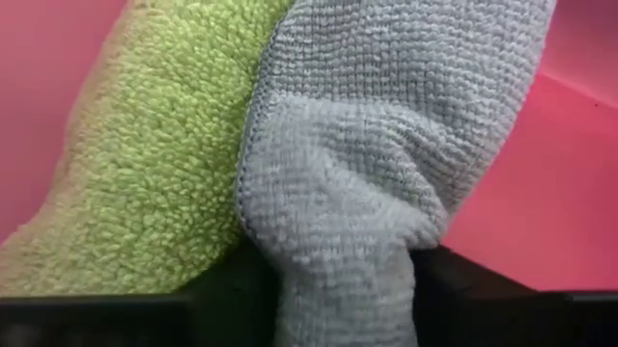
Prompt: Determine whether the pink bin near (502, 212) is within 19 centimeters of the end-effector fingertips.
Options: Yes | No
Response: Yes

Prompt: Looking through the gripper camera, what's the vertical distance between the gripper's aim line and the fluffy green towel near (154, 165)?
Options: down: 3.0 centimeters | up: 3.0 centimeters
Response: up: 3.0 centimeters

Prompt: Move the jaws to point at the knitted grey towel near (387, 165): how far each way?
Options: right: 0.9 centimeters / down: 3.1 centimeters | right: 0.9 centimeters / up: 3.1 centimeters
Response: right: 0.9 centimeters / up: 3.1 centimeters

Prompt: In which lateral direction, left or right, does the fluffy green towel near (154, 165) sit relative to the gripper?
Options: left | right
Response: left

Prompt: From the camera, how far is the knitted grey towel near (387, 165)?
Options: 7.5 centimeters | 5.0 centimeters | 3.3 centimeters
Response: 7.5 centimeters

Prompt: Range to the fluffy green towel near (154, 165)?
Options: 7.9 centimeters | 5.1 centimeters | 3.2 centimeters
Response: 7.9 centimeters

